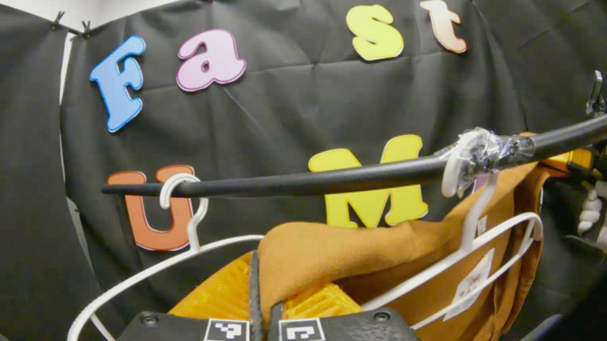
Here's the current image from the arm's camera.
Report the depth value at the brown garment seen at (347, 249). -> 123mm, roughly.
What's the length of the vector from the black rail seen at (330, 180) to the point at (472, 108)? -> Close to 795mm.
Camera distance of the black rail seen at (330, 180)? -> Its depth is about 154mm.
The point at (295, 290) or the point at (457, 77): which one is farther away from the camera? -> The point at (457, 77), by depth.
which one is more distant the point at (334, 120) or the point at (356, 191) -> The point at (334, 120).
What is the true 3D distance from the point at (356, 191) to the brown garment seen at (347, 249)? -> They're about 44mm apart.
Depth of the point at (294, 178) from the viewer? -> The depth is 165mm.
